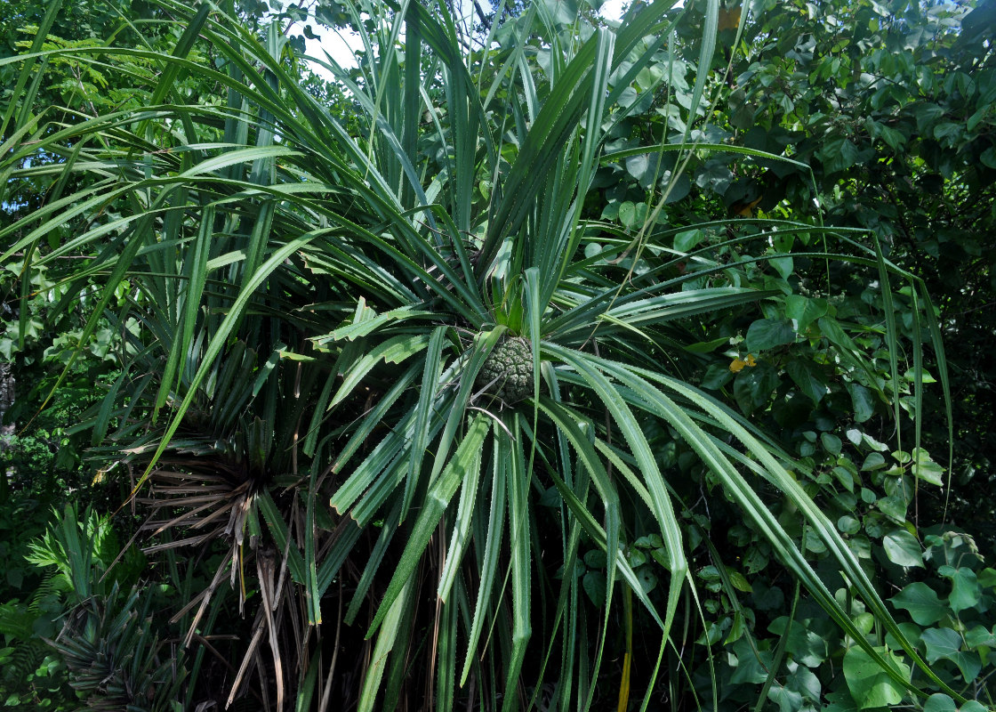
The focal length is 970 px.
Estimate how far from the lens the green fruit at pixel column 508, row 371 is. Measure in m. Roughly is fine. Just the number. 2.5
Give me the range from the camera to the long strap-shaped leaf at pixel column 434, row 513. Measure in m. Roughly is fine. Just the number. 2.2
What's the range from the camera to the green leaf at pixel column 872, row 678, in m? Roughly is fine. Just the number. 2.4
